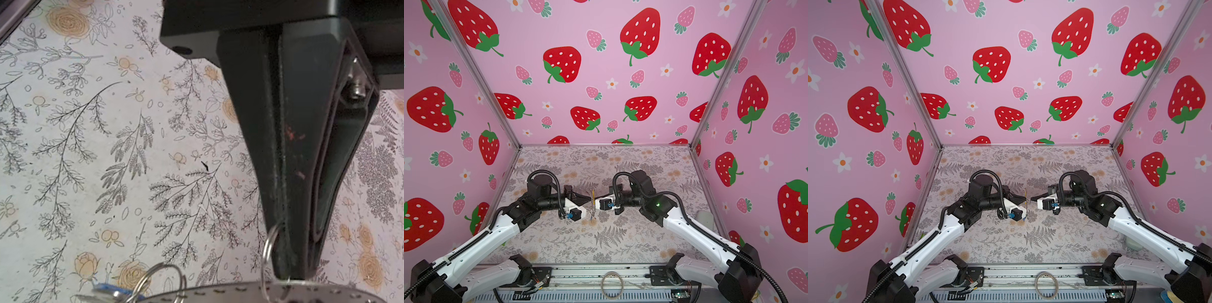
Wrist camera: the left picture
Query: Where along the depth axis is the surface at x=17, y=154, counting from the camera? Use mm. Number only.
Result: 365
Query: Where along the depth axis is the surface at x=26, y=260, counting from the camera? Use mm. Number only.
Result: 337
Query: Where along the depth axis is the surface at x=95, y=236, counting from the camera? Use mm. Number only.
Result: 362
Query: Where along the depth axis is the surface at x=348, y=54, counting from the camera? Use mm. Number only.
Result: 111
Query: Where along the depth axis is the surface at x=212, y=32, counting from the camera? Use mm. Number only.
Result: 132
